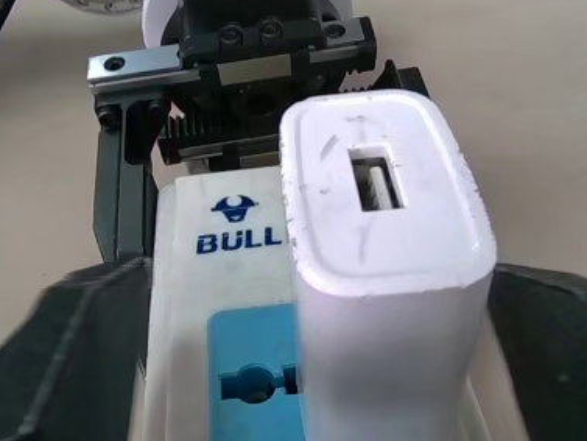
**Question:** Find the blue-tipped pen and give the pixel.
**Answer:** I can't find the blue-tipped pen in this picture.

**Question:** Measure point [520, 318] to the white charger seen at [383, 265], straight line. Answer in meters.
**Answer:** roughly 0.031 m

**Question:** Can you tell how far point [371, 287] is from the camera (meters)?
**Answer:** Close to 0.075 m.

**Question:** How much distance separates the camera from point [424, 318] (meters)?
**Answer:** Maybe 0.077 m.

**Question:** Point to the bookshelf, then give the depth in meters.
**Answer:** I don't see any bookshelf in this image.

